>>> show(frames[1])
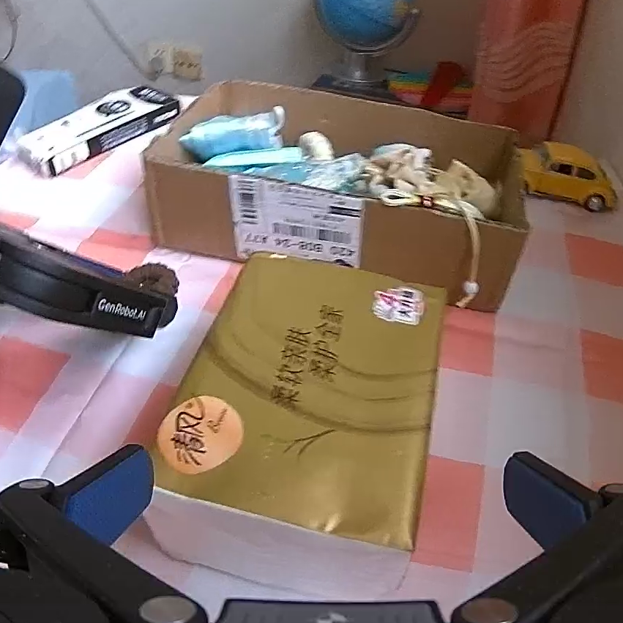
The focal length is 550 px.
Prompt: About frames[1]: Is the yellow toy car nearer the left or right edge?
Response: Right

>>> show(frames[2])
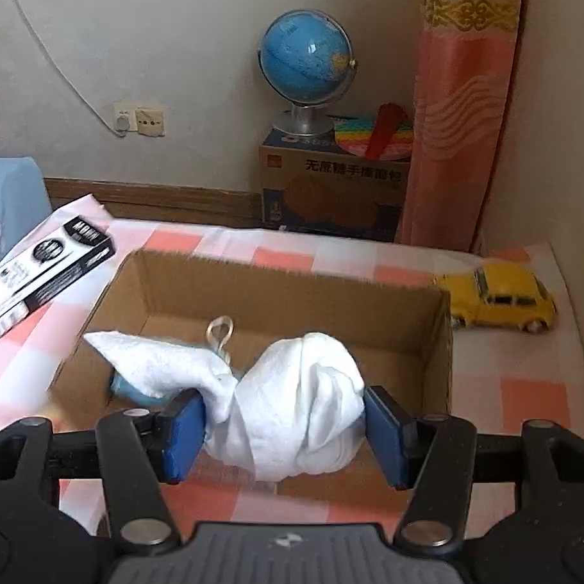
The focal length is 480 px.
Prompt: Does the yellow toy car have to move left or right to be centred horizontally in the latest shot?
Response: Left

